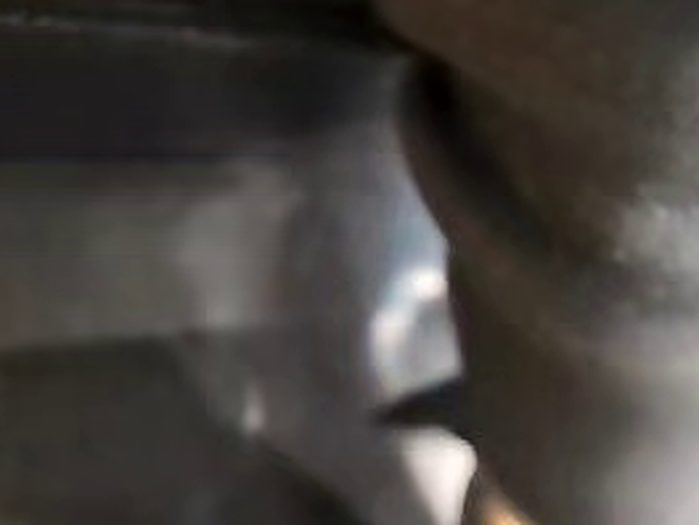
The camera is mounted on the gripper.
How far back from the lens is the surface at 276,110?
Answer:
105 mm
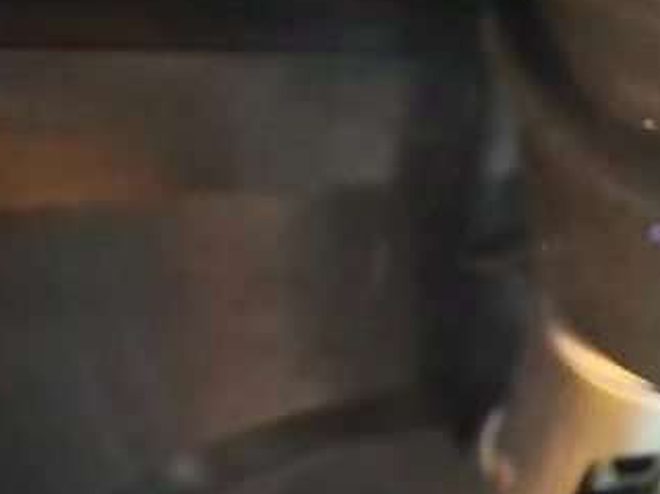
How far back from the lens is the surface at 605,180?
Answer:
57 mm
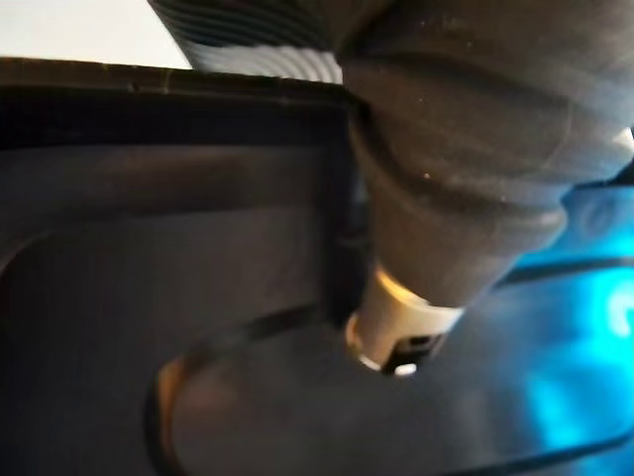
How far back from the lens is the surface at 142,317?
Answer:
95 mm
